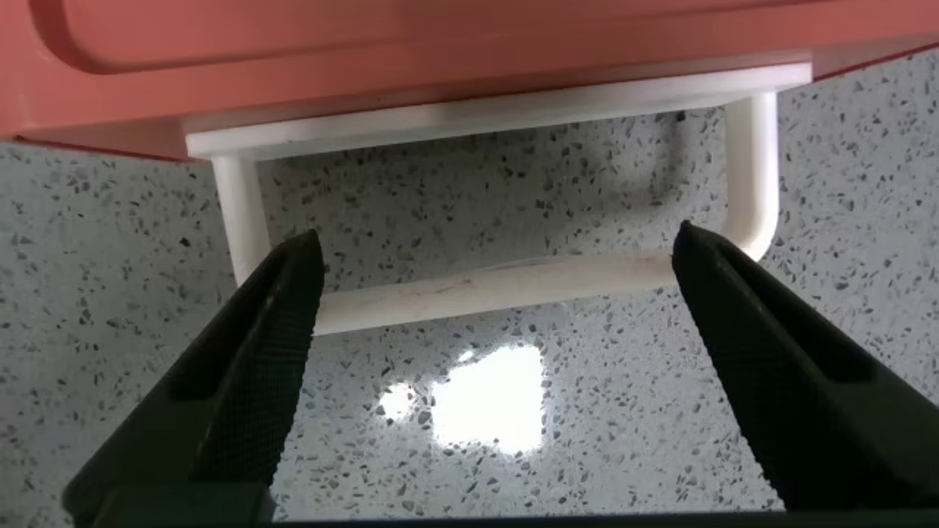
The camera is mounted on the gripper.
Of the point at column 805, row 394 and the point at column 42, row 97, the point at column 42, row 97 is lower.
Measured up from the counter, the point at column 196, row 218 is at 0.0 centimetres.
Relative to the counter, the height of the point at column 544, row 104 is 6.0 centimetres.
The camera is 16.8 centimetres above the counter.
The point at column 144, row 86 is 7.9 centimetres above the counter.
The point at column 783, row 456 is 9.9 centimetres above the counter.
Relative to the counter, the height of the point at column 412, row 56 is 7.8 centimetres.
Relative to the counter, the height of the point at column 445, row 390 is 0.0 centimetres.
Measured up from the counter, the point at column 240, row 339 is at 8.3 centimetres.
